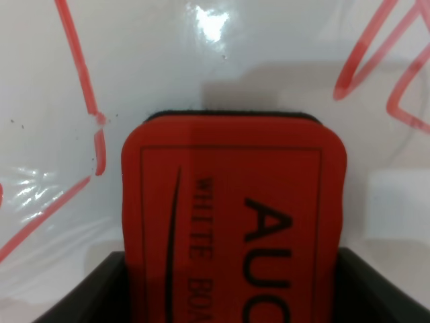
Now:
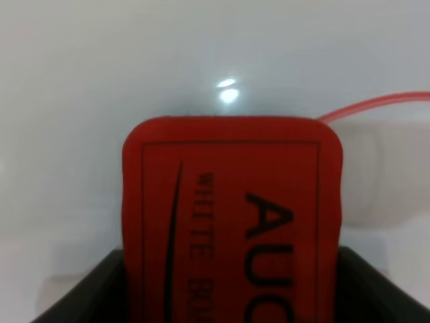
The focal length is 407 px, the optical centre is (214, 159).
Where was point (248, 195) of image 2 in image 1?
moved
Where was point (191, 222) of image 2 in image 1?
moved
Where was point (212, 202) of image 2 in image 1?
moved
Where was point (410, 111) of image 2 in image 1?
out of view
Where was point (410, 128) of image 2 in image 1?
out of view
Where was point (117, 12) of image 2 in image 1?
out of view
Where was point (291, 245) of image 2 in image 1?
moved
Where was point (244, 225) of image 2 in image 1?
moved
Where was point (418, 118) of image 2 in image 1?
out of view
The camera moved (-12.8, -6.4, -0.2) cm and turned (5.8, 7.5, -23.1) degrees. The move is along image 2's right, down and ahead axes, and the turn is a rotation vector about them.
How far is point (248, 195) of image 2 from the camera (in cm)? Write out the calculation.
Match in image 1: it moved, so can't triangulate
Depth by eye: about 10.0 cm
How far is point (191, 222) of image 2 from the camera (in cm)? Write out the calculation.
Match in image 1: it moved, so can't triangulate
Depth by eye: about 10.1 cm
